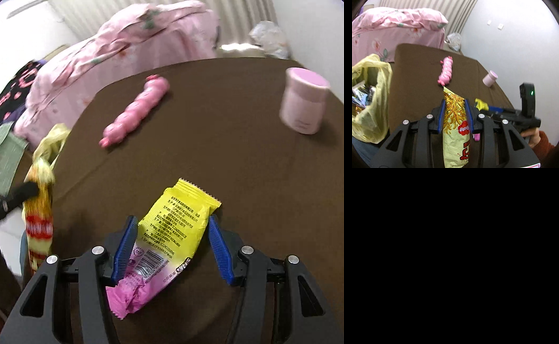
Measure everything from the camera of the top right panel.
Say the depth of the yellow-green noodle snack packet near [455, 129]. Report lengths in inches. That's 3.5 inches.
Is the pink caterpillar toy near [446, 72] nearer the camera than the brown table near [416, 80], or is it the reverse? The brown table, it seems.
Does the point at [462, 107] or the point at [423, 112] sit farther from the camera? The point at [423, 112], by depth.
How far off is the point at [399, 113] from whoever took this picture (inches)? Its depth is about 4.8 inches.
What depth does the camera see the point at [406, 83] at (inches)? Roughly 7.0 inches.
